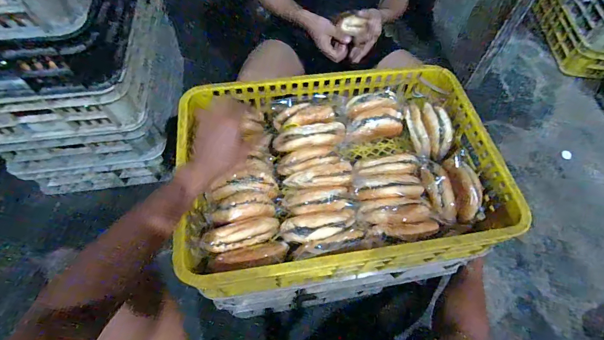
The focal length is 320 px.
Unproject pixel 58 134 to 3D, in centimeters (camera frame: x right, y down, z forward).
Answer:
(-59.2, -8.7, 80.0)

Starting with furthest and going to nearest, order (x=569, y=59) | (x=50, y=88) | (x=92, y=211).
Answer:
(x=569, y=59)
(x=92, y=211)
(x=50, y=88)

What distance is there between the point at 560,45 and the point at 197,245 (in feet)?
5.614

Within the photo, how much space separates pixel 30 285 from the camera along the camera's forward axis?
104.4cm

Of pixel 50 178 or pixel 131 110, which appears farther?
pixel 50 178

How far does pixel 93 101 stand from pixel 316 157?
511mm

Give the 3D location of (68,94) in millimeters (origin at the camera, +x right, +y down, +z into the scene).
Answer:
(-496, -161, 698)

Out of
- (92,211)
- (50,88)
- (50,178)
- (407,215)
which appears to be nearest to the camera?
(407,215)

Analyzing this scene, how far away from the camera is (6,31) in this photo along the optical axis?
553 millimetres

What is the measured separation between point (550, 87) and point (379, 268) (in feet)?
4.477

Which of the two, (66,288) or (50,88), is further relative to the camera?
(66,288)

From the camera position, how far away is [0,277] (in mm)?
1008

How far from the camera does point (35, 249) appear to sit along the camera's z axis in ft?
3.428

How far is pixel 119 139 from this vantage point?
0.832 meters

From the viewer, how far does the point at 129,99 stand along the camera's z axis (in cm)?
77.7

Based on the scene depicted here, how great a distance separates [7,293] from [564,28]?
232.4 centimetres

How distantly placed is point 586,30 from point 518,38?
0.283 metres

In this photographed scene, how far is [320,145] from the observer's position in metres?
0.702

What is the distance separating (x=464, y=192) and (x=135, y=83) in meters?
0.786

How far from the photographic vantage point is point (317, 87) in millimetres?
729

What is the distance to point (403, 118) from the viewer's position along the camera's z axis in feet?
2.465

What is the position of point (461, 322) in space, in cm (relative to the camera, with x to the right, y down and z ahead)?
(36.6, 35.0, 72.5)

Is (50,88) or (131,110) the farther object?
(131,110)
